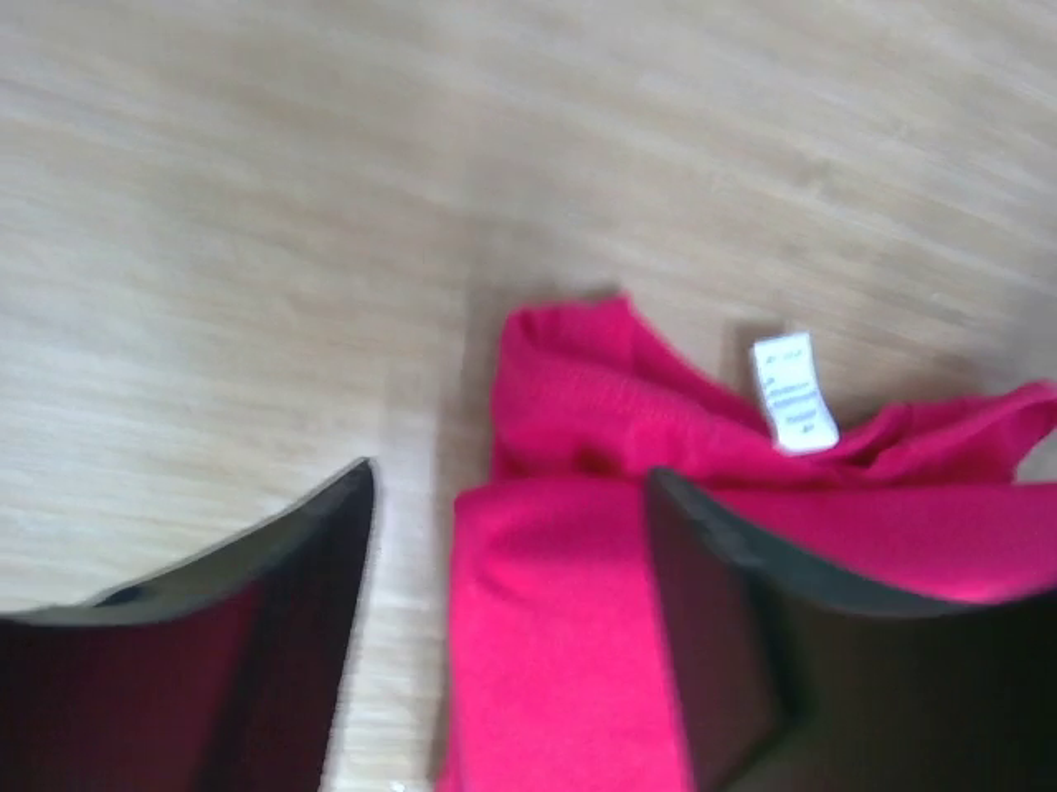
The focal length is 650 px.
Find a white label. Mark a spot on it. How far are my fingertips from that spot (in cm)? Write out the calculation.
Where the fingertips would meet: at (515, 479), depth ≈ 14.9 cm
White label: at (801, 421), depth ≈ 22.3 cm
Forward = object depth - fingertip depth = 22.3 - 14.9 = 7.4 cm
Right of the fingertips ≈ 9.7 cm
Down from the fingertips ≈ -1.1 cm
Total distance = sqrt(forward^2 + right^2 + down^2) = sqrt(7.4^2 + 9.7^2 + (-1.1)^2) = 12.2 cm
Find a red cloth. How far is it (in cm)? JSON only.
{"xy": [564, 705], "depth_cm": 22.8}
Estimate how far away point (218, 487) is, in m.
0.208
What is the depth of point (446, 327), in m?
0.211
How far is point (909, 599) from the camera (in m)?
0.073
